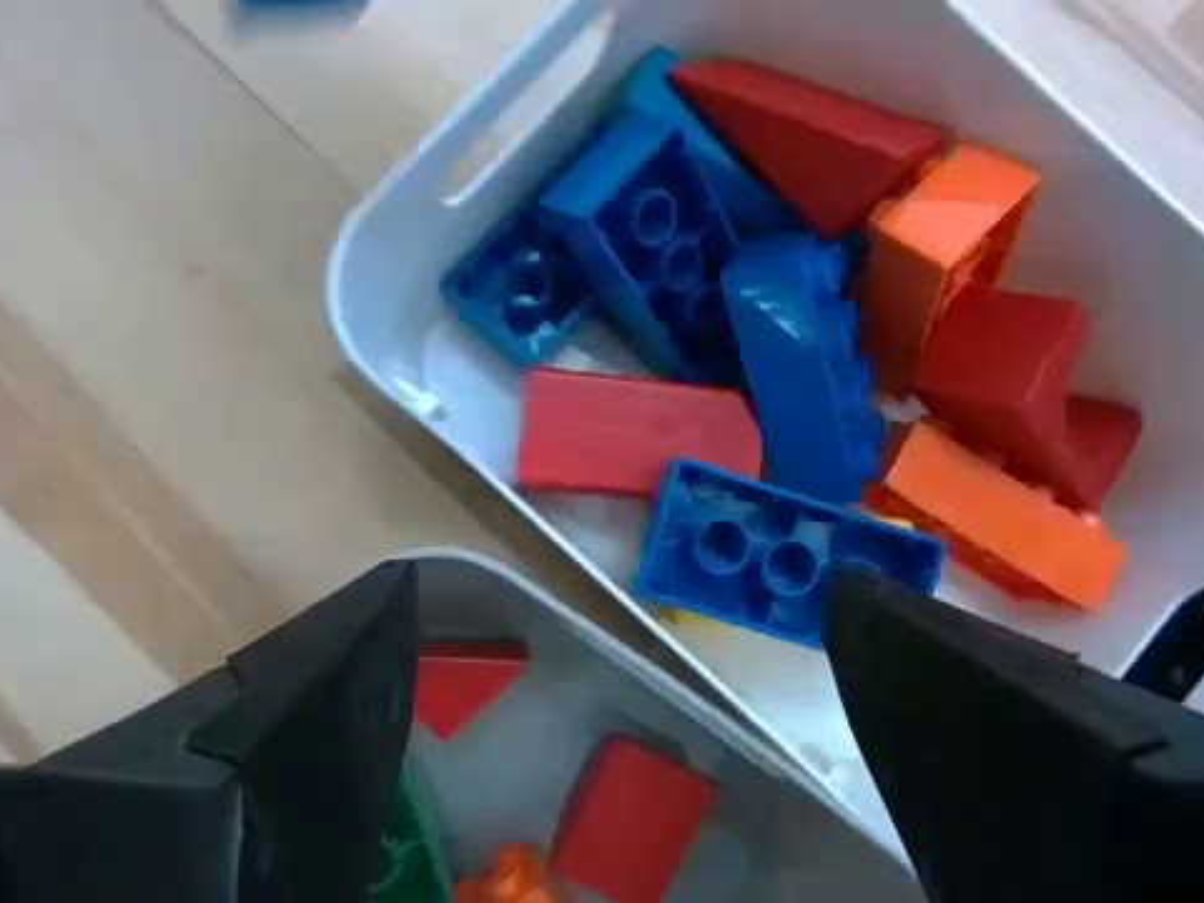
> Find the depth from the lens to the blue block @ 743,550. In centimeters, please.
18.3 centimeters.
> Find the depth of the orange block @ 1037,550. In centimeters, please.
20.3 centimeters.
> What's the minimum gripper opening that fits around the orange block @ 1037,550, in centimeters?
2.5 centimeters.
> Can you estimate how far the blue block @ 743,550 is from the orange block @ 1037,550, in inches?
3.2 inches.
